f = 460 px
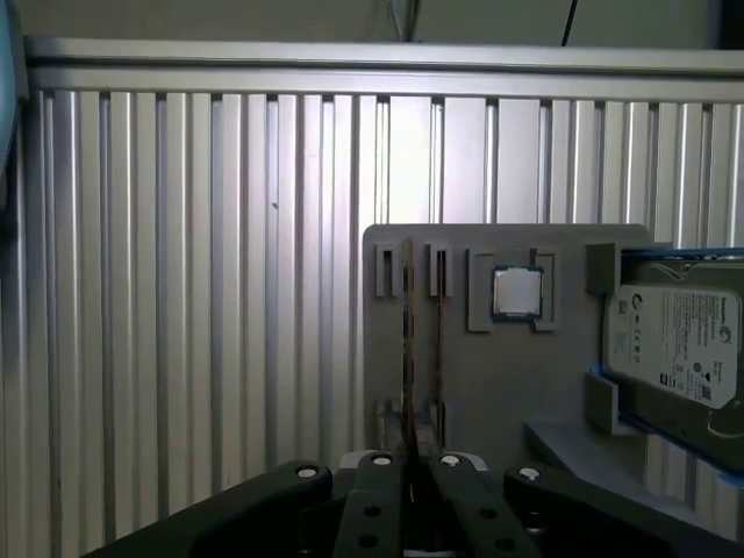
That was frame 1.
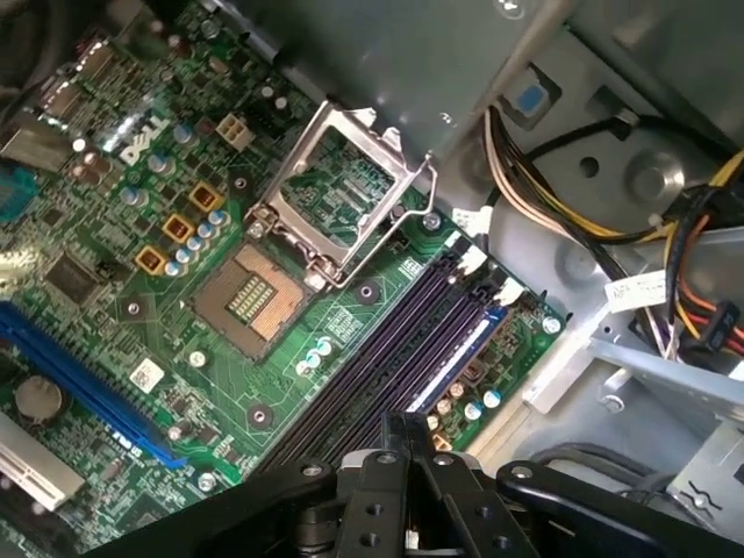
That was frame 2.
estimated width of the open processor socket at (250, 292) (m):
0.040
